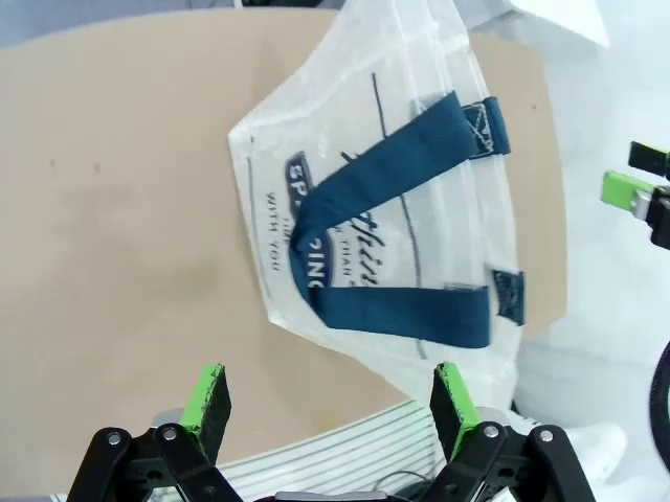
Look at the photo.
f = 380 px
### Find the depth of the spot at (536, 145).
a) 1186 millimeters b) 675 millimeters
b

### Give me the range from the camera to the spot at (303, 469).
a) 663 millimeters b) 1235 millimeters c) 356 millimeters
a

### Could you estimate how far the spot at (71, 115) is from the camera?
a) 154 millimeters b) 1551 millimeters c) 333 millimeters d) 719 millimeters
c

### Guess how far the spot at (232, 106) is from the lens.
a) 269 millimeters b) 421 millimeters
b

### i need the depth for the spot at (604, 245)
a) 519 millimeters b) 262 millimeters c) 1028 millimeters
c

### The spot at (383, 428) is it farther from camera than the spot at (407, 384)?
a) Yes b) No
a

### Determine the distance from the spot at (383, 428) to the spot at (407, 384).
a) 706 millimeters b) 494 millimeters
b

